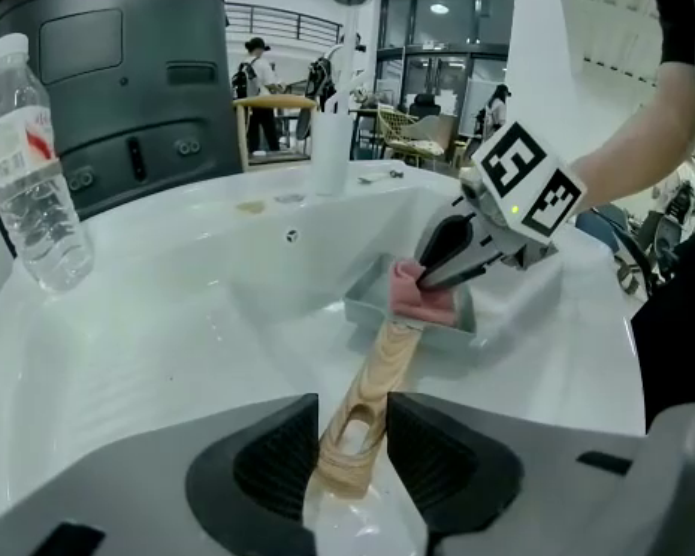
**Question:** Point [298, 217] — depth in centimeters? No need to be exact. Return JSON.
**Answer:** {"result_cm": 28}

**Question:** Estimate the distance that separates point [171, 284] and point [298, 217]. Report lengths in centimeters. No need to be exact. Return JSON.
**Answer:** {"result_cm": 17}

**Question:** Relative to point [223, 372], how far back does point [178, 314] sit in centimeters? No need to be exact. Return JSON.
**Answer:** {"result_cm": 4}

**Question:** Need depth of point [426, 78] from the camera. Report lengths in centimeters. No need to be exact. Return JSON.
**Answer:** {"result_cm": 415}

**Question:** Which object has the greater depth, point [550, 236] or point [223, 398]? Return JSON.
**Answer:** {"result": "point [550, 236]"}

**Question:** Tell me the distance between the camera and point [171, 284]. Report lengths in centimeters. No need to be exact. Return JSON.
**Answer:** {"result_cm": 20}

